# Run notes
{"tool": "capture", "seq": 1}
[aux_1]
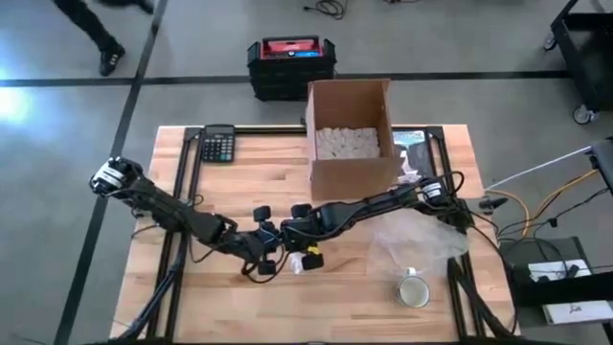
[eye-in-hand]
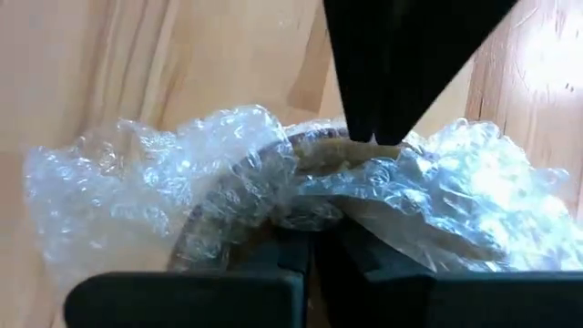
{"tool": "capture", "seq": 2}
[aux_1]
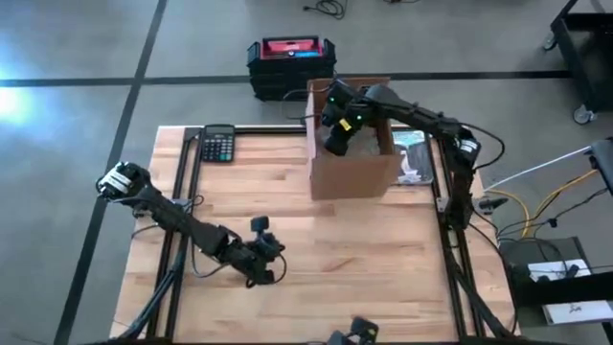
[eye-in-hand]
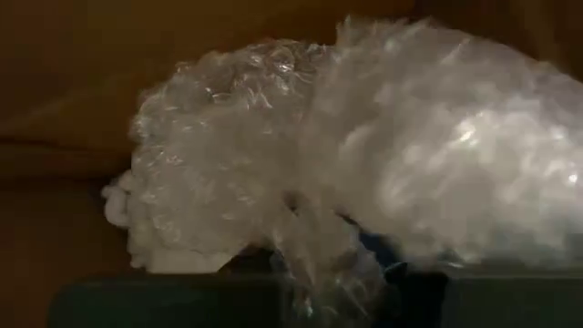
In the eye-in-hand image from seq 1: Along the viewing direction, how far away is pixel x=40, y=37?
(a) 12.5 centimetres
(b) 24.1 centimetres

(a) 12.5 centimetres

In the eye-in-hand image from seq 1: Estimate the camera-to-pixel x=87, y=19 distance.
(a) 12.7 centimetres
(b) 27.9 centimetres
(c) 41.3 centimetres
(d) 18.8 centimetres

(a) 12.7 centimetres

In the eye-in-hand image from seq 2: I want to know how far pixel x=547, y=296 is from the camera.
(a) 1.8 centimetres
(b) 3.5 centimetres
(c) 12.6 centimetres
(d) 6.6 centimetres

(b) 3.5 centimetres

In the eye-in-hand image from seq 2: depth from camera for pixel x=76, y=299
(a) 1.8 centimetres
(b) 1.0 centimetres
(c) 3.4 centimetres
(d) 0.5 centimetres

(c) 3.4 centimetres

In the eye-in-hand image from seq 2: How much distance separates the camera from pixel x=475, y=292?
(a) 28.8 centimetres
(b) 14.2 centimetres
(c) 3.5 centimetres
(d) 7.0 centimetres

(c) 3.5 centimetres

